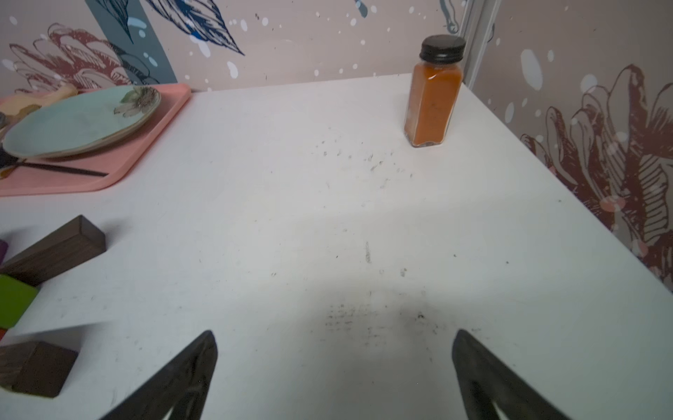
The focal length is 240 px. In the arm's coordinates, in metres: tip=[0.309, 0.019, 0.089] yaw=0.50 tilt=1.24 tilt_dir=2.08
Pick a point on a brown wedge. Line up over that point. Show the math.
Brown wedge: pixel (55, 251)
Going straight down, the gripper lands at: (340, 384)
Offset right in the picture ≈ -0.243 m
Offset up in the picture ≈ 0.085 m
Picture right, in the arm's axes = (cos(yaw), sin(yaw)) = (cos(0.50), sin(0.50)) = (0.878, 0.479)
Picture up, in the arm's axes = (-sin(yaw), cos(yaw)) = (-0.479, 0.878)
Move = offset right × picture right + offset up × picture up = -0.243 × (0.878, 0.479) + 0.085 × (-0.479, 0.878) = (-0.254, -0.042) m
Goal = tip + move = (0.309, 0.019) + (-0.254, -0.042) = (0.055, -0.023) m
Distance to move = √((-0.254)² + (-0.042)²) = 0.257 m
Already lined up (within 0.02 m)? 0.257 ≥ 0.02, so no
